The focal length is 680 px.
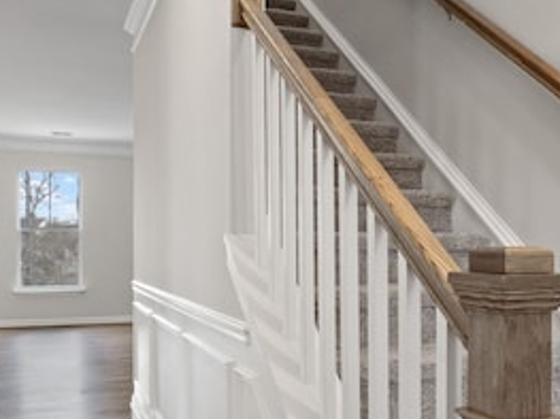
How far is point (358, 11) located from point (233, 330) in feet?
6.91

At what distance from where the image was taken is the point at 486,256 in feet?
2.92

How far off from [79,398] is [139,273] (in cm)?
136

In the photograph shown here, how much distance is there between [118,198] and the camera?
34.8 ft

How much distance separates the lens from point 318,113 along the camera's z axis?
5.45ft

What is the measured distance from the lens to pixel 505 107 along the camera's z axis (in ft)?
8.08

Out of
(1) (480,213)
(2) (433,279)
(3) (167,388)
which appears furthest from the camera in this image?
(3) (167,388)

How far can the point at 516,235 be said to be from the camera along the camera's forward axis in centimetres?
240

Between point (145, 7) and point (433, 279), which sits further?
point (145, 7)

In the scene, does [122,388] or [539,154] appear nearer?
[539,154]

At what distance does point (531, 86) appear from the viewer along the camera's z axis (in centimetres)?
234

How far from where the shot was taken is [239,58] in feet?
7.69

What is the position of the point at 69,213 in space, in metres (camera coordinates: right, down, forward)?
(-3.13, 0.09, 10.56)

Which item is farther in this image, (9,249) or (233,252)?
(9,249)

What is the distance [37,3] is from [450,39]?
301cm

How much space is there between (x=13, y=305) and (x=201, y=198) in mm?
8191

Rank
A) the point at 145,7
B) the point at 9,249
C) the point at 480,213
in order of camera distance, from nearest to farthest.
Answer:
the point at 480,213
the point at 145,7
the point at 9,249

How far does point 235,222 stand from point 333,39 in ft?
6.16

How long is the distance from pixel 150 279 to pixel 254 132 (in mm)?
2141

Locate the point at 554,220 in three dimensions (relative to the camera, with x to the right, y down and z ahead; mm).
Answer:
(933, 37, 2221)

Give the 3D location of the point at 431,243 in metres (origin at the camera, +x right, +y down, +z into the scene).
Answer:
(0.26, 0.06, 1.14)

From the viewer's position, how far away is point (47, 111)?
8139 mm

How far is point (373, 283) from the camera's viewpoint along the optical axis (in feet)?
4.40
